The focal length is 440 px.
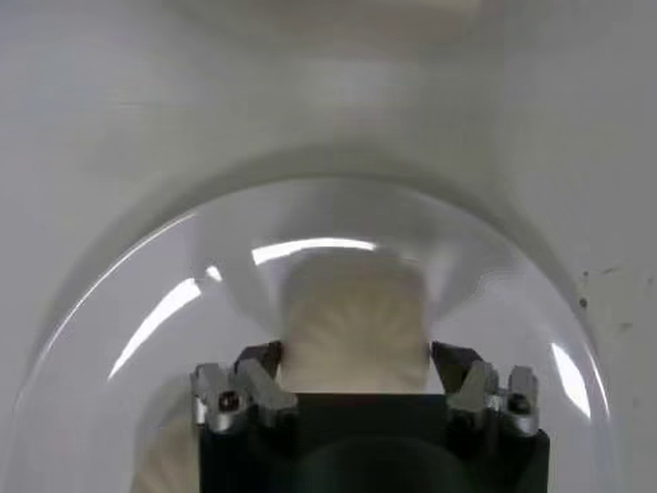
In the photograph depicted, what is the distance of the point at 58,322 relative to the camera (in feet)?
0.767

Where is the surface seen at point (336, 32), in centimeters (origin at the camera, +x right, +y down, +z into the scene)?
(0.5, -11.8, 24.3)

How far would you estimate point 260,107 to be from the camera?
243mm

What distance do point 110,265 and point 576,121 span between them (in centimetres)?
27.7

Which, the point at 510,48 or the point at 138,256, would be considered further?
the point at 510,48

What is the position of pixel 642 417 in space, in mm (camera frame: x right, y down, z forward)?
(194, 105, 263)

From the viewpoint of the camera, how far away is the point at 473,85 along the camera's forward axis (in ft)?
0.832

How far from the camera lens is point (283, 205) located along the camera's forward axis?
0.235 metres

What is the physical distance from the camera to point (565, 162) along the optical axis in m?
0.259

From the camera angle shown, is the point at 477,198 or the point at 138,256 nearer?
the point at 138,256

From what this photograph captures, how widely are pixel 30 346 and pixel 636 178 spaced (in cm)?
36.1

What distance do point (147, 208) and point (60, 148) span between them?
5.5 centimetres

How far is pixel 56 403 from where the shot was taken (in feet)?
0.753

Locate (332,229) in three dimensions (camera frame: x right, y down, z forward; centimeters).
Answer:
(0.2, -0.9, 23.8)

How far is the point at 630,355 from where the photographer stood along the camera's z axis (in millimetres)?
262

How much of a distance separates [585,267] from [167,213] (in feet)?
0.804

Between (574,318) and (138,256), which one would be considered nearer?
(138,256)

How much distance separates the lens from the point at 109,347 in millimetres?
229

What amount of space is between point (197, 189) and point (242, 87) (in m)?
0.061

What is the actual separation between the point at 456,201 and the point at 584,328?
0.110 m

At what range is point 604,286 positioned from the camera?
10.27 inches
